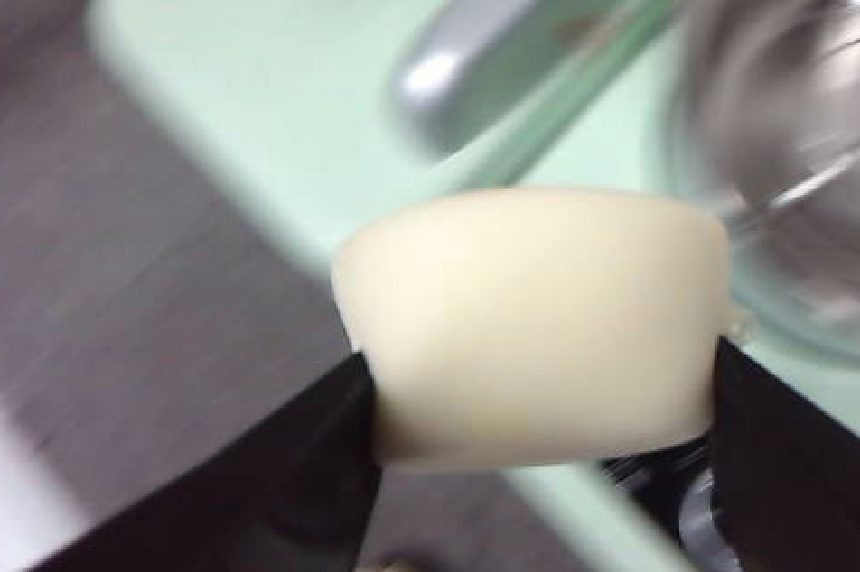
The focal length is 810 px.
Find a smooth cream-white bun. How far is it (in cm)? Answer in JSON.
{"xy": [535, 325], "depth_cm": 11.1}
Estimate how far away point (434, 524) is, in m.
0.327
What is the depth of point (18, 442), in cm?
35.1
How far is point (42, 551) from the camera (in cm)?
33.8
